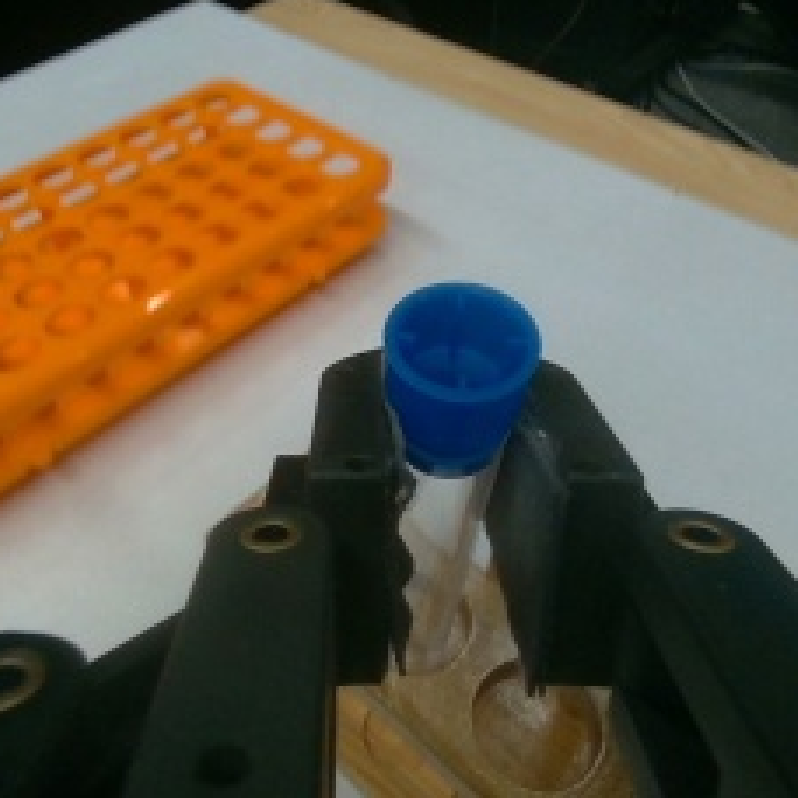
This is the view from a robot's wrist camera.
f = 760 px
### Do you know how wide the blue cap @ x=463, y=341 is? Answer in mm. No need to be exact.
13 mm

